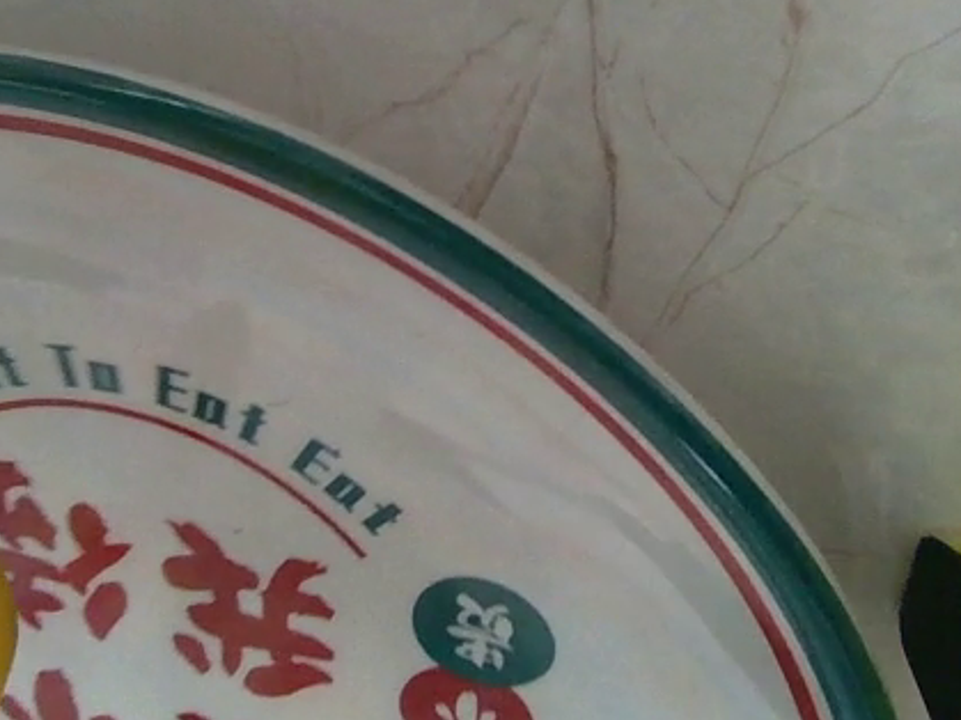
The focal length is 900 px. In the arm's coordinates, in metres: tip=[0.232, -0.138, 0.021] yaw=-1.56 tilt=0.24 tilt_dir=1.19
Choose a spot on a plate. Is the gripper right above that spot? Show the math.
Plate: pixel (297, 501)
Going straight down, the gripper lands at: (465, 565)
Error right in the picture: about -0.019 m
Error up in the picture: about 0.005 m
Picture right, in the arm's axes = (cos(yaw), sin(yaw)) = (cos(-1.56), sin(-1.56)) = (0.011, -1.000)
Picture up, in the arm's axes = (-sin(yaw), cos(yaw)) = (1.000, 0.011)
Move = error right * picture right + error up * picture up = -0.019 * (0.011, -1.000) + 0.005 * (1.000, 0.011) = (0.005, 0.019) m
Target = tip + move = (0.232, -0.138) + (0.005, 0.019) = (0.237, -0.119) m
Distance to move = sqrt(0.005^2 + 0.019^2) = 0.01965 m
Lined up (within 0.02 m)? 0.01965 < 0.02, so yes
